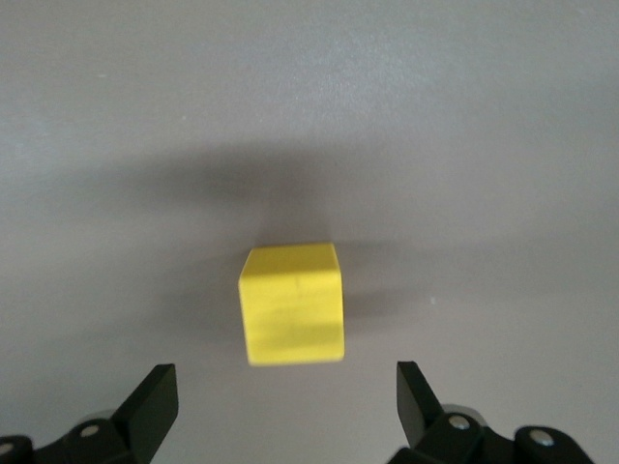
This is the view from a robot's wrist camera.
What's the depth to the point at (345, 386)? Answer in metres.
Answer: That's 0.261m.
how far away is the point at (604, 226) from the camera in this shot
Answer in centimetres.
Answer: It's 23.3cm away.
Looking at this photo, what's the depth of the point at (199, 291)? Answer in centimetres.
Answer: Around 23.9cm.
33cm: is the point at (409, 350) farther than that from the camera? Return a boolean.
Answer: false
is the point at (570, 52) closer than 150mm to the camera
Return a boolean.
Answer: false
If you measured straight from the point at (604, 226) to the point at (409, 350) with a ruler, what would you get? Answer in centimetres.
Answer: Best guess: 14.6cm.
